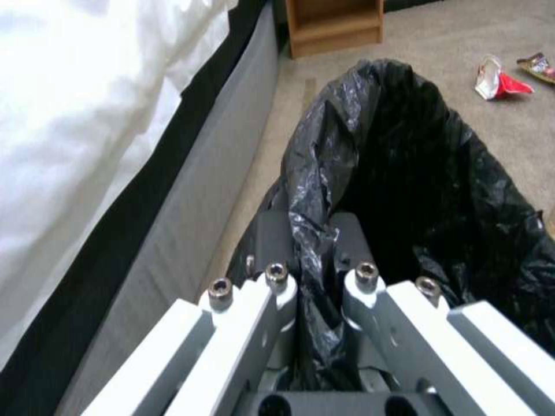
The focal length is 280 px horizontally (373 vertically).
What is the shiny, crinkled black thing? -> It is a plastic trash bag.
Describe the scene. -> A gripper is pinching the edge of an open black plastic bag in a carpeted room. White bedding lies on the left, with part of a wooden piece of furniture at the top. Two crumpled wrappers lie on the floor at the upper right.
Depth of the spot at pixel (416, 190) from the viewer? -> 20.7 cm.
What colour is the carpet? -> The carpet is beige.
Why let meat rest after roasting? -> Resting helps the meat keep its juices when it is sliced.
So how far is pixel (530, 185) from the spot at pixel (416, 190)? -> 56.8 cm.
Report the depth value at pixel (4, 224). -> 20.8 cm.
